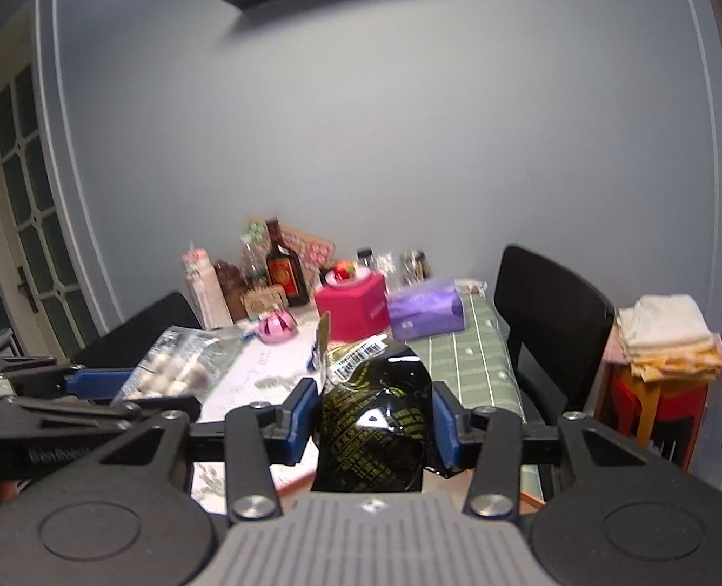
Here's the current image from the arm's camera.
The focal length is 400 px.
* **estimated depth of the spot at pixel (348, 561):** 4.4 cm
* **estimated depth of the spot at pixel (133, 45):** 92.1 cm
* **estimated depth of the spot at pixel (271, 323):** 90.5 cm
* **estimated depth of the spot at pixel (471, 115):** 88.9 cm
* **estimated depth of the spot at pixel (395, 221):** 102.1 cm
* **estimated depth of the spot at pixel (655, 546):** 3.7 cm
